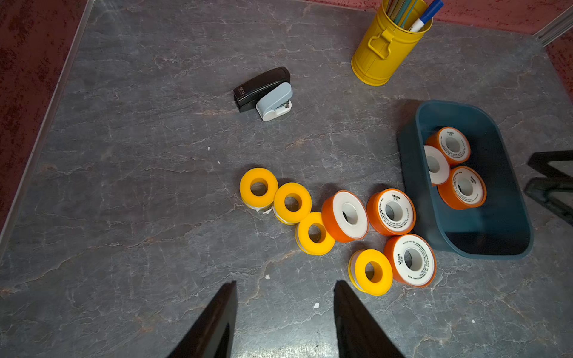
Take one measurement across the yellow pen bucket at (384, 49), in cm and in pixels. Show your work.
Actual span: about 8.4 cm
Edges: (365, 33), (407, 55)
Apparent span = sqrt((407 - 365)^2 + (55 - 33)^2) = 47 px
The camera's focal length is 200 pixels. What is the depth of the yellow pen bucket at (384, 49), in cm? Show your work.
Distance from the camera = focal length * actual span / apparent span = 200 * 8.4 / 47 = 35.7 cm
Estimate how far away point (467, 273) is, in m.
0.336
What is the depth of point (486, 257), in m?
0.278
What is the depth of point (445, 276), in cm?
32.9
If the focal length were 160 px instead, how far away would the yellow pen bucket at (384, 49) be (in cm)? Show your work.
Distance from the camera = focal length * actual span / apparent span = 160 * 8.4 / 47 = 28.6 cm
